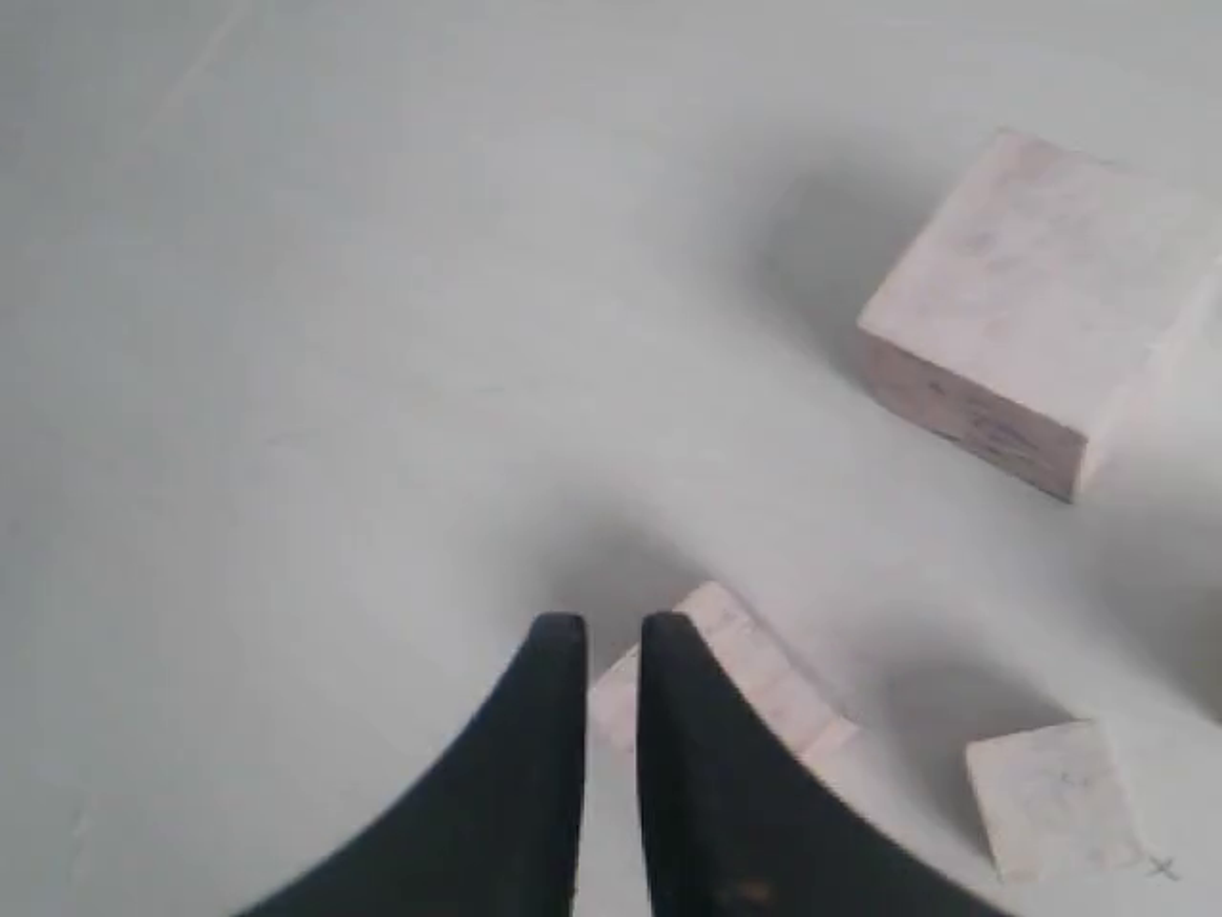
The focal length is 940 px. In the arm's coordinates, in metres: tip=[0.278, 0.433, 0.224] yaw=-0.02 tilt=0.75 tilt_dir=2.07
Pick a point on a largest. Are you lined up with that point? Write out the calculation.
Largest: at (1041, 335)
Spot straight below the gripper: (879, 686)
Error right in the picture ≈ 0.062 m
Error up in the picture ≈ 0.102 m
Picture right, in the arm's axes = (cos(yaw), sin(yaw)) = (cos(-0.02), sin(-0.02)) = (1.000, -0.020)
Picture up, in the arm's axes = (-sin(yaw), cos(yaw)) = (0.020, 1.000)
Move = error right · picture right + error up · picture up = 0.062 · (1.000, -0.020) + 0.102 · (0.020, 1.000) = (0.064, 0.101) m
Target = tip + move = (0.278, 0.433) + (0.064, 0.101) = (0.342, 0.534) m
Distance to move = √(0.064² + 0.101²) = 0.120 m
Lined up (within 0.02 m)? 0.120 ≥ 0.02, so no
